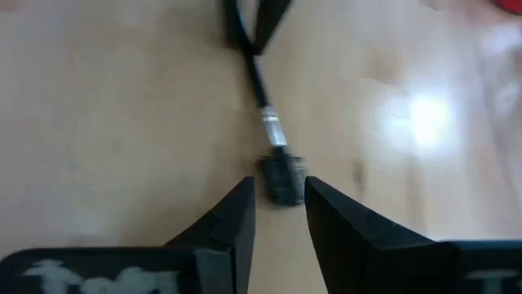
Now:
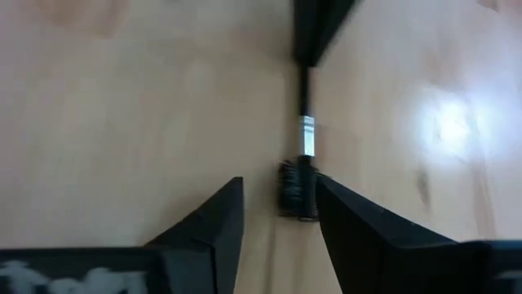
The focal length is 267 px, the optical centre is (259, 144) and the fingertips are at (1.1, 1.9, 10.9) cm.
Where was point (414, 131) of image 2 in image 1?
[354, 123]
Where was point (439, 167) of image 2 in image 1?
[376, 157]
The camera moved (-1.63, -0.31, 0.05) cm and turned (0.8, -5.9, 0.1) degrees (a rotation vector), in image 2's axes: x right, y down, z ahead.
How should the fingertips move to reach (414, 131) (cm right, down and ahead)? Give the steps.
Match in image 1: (354, 123)
Lens distortion: small
Without the rotation = (354, 123) rotated by (-0.8, 5.9, -0.1) degrees = (386, 126)
Shift in x = 386 - 414 = -28 px
Pixels from centre = 386 - 259 = 127 px
Depth = (focal length × move right - pixels from centre × move ahead) / shift = (267 × (-1.63) - 127 × 0.05) / (-28) = (-435.21 - 6.35) / (-28) = -441.56 / (-28) = 15.8 cm
Right of the camera = (x - centre x) × depth / focal length = (414 - 259) × 15.8 / 267 = 9.2 cm
Down from the camera = (y - centre y) × depth / focal length = (131 - 144) × 15.8 / 267 = -0.8 cm
From the fingertips = (right, down, depth) - fingertips = (9.2, -0.8, 15.8) - (1.1, 1.9, 10.9) = (8.1, -2.7, 4.9) cm
Would closing now pinch that exact spot? no
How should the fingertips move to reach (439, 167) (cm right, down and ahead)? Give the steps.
Match in image 1: (376, 157)
Lens distortion: small
Without the rotation = (376, 157) rotated by (-0.8, 5.9, -0.1) degrees = (411, 161)
Shift in x = 411 - 439 = -28 px
Pixels from centre = 411 - 259 = 152 px
Depth = (focal length × move right - pixels from centre × move ahead) / shift = (267 × (-1.63) - 152 × 0.05) / (-28) = (-435.21 - 7.6) / (-28) = -442.81 / (-28) = 15.8 cm
Right of the camera ≈ 10.8 cm
Down from the camera ≈ 1.4 cm
From the fingertips = (right, down, depth) - fingertips = (10.8, 1.4, 15.8) - (1.1, 1.9, 10.9) = (9.7, -0.5, 4.9) cm
Would closing now pinch that exact spot? no
